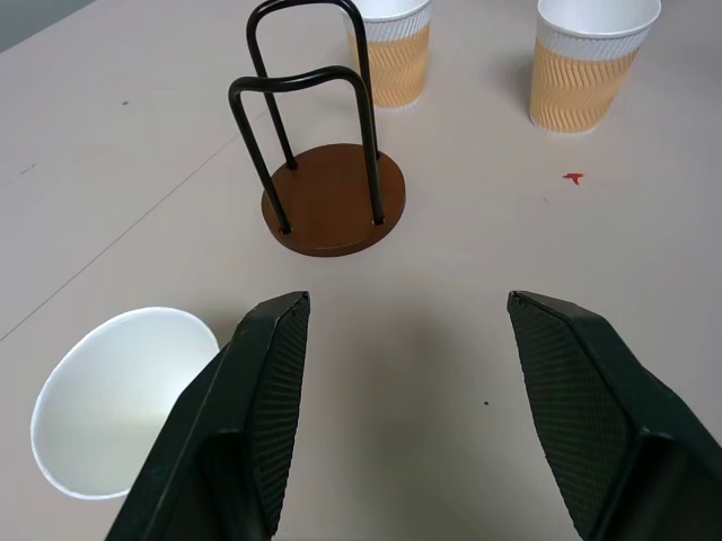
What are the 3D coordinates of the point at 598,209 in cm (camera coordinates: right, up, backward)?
(15.7, 4.2, -29.2)

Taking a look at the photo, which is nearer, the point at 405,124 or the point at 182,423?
the point at 182,423

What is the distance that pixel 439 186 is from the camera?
12.75 inches

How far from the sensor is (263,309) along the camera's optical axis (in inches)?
3.32

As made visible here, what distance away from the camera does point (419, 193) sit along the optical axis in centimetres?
32.3

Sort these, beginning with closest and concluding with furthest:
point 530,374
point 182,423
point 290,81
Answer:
point 182,423 < point 530,374 < point 290,81

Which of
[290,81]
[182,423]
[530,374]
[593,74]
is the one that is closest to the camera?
[182,423]

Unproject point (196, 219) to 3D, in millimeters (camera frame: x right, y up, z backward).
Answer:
(-125, 41, -339)

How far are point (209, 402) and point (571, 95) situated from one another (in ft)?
1.079

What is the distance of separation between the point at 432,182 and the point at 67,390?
0.256 meters

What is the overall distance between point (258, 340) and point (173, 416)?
17 mm

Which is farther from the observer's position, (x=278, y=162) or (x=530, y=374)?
(x=278, y=162)

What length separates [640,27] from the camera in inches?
10.45

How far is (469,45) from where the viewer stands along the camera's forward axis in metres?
0.413

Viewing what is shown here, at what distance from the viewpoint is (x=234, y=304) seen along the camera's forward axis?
11.41 inches

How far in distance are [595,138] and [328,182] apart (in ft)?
0.659

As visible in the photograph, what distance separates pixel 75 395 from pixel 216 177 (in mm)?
207

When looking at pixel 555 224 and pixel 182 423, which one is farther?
pixel 555 224

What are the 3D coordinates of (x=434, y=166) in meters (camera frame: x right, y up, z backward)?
(0.056, 0.080, -0.336)

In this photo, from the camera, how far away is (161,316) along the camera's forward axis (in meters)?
0.213

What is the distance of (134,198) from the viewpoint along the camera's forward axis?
0.363m

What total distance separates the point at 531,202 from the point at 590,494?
10.31 inches

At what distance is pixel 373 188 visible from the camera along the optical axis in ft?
0.891
